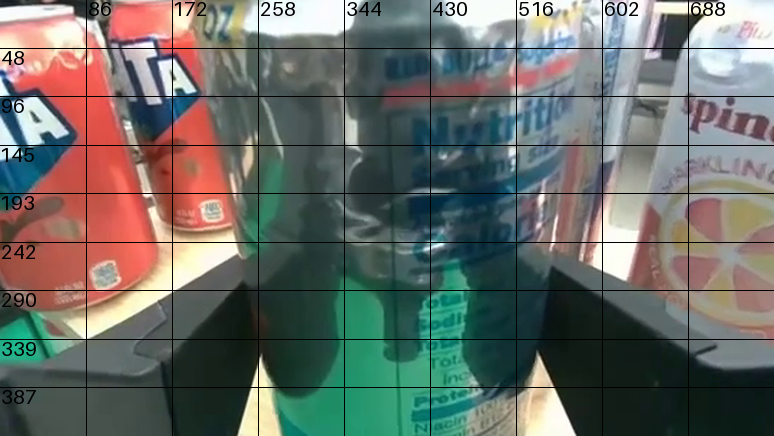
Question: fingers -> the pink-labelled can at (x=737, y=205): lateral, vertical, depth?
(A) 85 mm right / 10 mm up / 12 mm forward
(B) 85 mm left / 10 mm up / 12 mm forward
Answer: A

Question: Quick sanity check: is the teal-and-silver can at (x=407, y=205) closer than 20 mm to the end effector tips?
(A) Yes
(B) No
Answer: B

